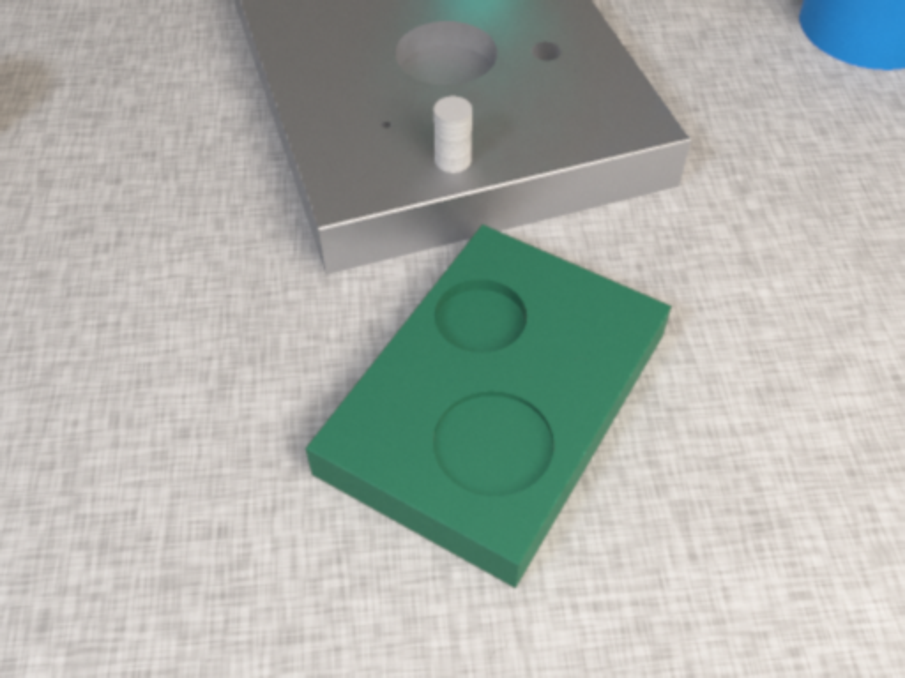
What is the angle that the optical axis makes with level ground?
53°
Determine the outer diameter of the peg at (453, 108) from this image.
0.6 inches
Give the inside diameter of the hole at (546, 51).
0.6 inches
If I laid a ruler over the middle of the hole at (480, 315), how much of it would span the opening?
1.4 inches
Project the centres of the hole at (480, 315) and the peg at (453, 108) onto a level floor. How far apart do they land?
3.0 inches
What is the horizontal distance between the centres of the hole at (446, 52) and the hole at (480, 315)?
5.9 inches
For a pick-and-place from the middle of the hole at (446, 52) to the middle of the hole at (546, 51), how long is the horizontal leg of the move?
1.8 inches
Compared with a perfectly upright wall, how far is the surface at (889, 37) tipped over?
1°
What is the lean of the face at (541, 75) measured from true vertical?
90°
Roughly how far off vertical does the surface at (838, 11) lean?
1°
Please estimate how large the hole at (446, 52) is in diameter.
1.9 inches
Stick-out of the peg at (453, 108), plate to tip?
1.1 inches
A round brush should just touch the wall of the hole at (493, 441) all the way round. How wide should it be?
1.6 inches
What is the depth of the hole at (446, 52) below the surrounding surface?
0.5 inches
